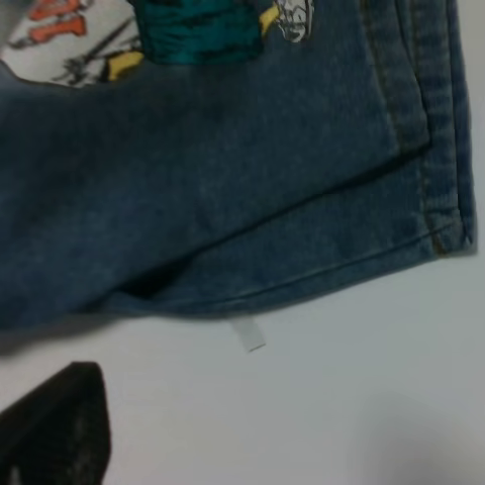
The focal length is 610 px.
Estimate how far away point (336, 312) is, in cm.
29.5
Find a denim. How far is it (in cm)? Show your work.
Position in the image: (296, 174)
Endpoints: (215, 66), (246, 312)
Size in pixels = √((246 − 215)² + (312 − 66)²) = 248 px
Physical size ≈ 11.4 cm
Distance = focal length × physical size / size in pixels = 610 × 11.4 / 248 = 28.0 cm
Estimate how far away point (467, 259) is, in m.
0.30
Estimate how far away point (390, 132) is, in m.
0.29
